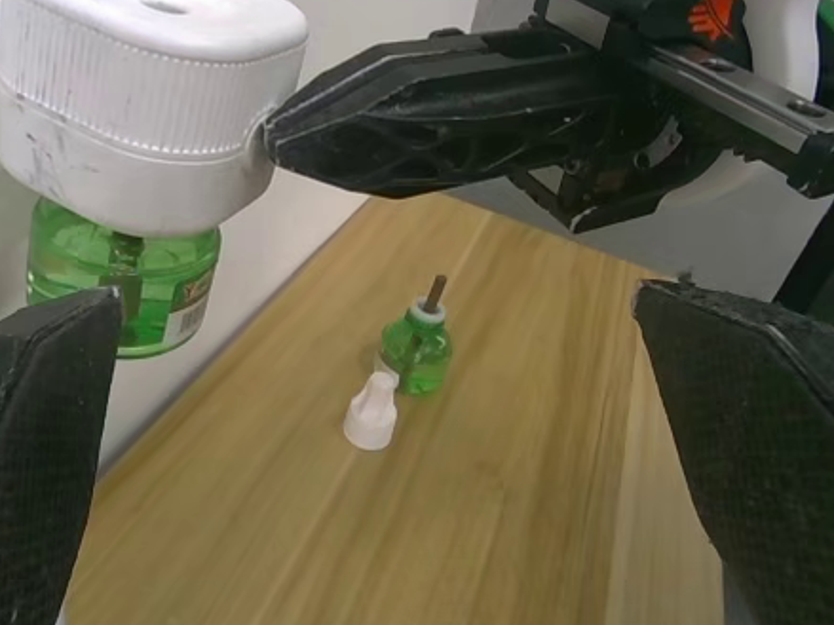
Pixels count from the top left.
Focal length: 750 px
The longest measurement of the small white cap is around 40 mm.
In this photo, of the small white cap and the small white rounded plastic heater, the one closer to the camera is the small white rounded plastic heater.
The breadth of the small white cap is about 25 mm.
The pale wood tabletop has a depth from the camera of 359 mm.
